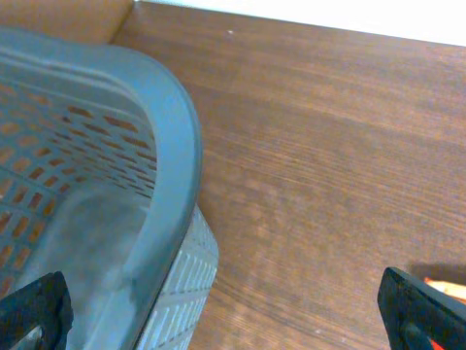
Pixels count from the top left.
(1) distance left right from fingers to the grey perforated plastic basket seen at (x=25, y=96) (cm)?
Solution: 14.7 centimeters left to line up with the grey perforated plastic basket seen at (x=25, y=96).
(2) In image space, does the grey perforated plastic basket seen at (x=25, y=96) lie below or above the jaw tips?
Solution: The grey perforated plastic basket seen at (x=25, y=96) appears above the jaw tips in the shot.
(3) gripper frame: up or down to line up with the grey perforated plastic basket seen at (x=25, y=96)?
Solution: In the end effector's frame, pointing straight at the grey perforated plastic basket seen at (x=25, y=96) requires the gripper to move up.
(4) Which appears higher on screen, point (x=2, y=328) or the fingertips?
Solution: In the photo, the fingertips appear higher than point (x=2, y=328).
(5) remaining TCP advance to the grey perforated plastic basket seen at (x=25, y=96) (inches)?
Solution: The grey perforated plastic basket seen at (x=25, y=96): 6.3 inches.
